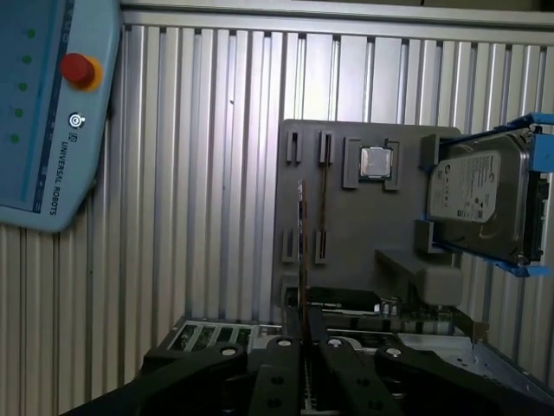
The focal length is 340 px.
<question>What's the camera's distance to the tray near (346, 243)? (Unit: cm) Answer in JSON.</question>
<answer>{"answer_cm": 39.3}</answer>
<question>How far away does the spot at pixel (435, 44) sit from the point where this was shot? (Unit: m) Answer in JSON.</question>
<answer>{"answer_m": 0.390}</answer>
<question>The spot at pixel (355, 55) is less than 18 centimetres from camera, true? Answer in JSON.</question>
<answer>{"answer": false}</answer>
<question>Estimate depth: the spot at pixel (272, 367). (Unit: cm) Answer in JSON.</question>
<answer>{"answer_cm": 10.0}</answer>
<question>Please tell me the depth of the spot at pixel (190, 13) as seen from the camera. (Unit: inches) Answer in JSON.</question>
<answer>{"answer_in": 15.2}</answer>
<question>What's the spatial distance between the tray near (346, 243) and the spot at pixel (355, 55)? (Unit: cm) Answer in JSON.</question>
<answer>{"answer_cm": 21.4}</answer>
